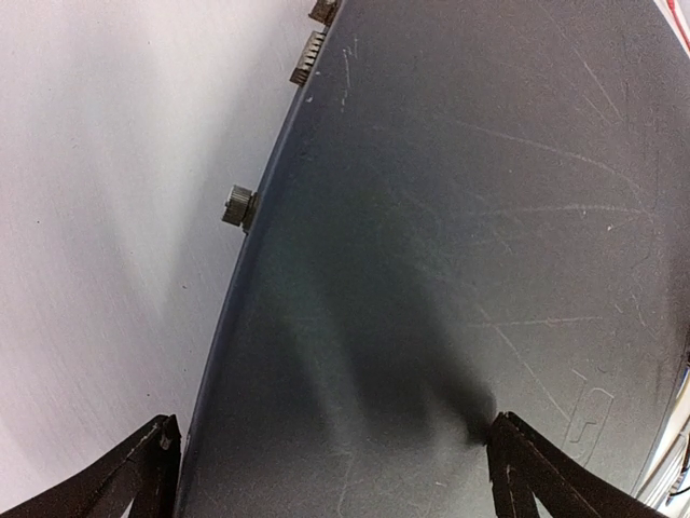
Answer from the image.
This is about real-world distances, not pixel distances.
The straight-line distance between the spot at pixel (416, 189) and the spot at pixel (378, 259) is 0.7 inches.
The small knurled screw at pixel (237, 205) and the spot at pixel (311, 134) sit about 1.1 inches from each other.
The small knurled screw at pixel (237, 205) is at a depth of 3.5 inches.
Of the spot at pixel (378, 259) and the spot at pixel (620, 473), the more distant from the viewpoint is the spot at pixel (620, 473).
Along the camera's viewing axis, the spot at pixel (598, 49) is 4.4 inches out.
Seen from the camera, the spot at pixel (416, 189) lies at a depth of 3.2 inches.
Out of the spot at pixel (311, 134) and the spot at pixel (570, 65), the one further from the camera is the spot at pixel (570, 65).
